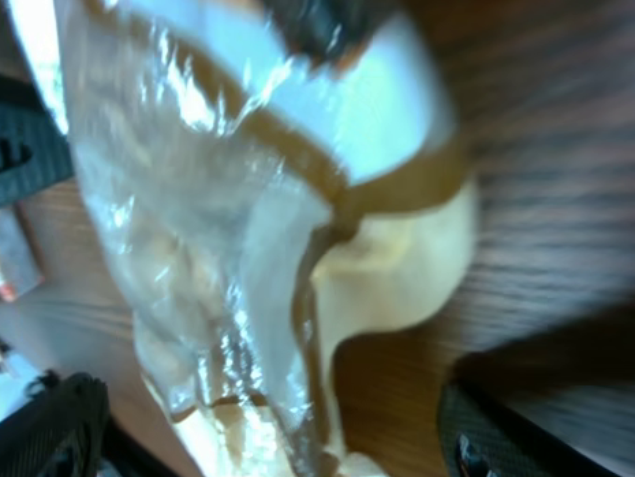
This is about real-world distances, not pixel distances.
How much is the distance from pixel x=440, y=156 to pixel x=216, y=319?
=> 2.3 in.
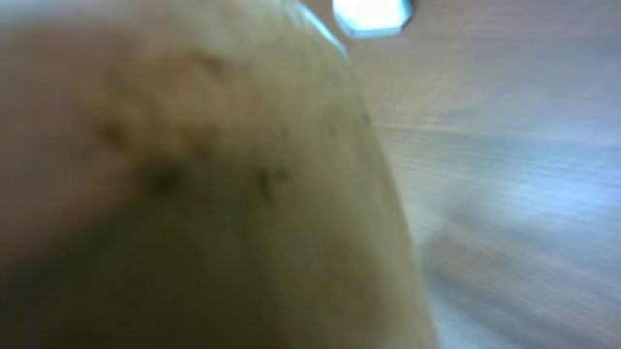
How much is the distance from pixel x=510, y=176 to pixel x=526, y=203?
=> 1.2 in.
